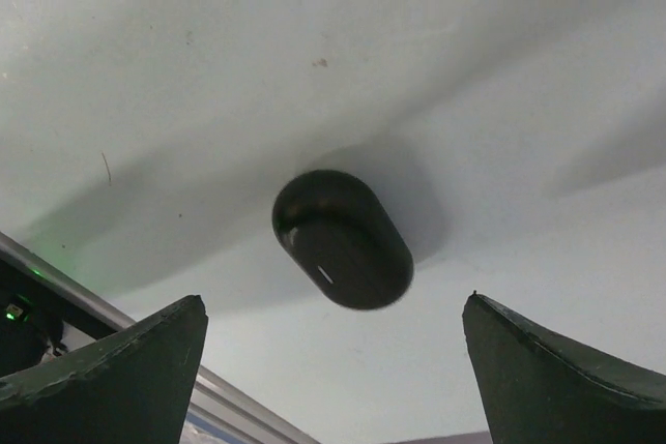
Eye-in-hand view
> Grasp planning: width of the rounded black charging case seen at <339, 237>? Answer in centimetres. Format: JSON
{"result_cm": 3.6}
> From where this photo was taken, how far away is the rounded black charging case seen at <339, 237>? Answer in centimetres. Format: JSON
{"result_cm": 15.2}
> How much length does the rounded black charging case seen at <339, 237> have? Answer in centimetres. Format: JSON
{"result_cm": 6.0}
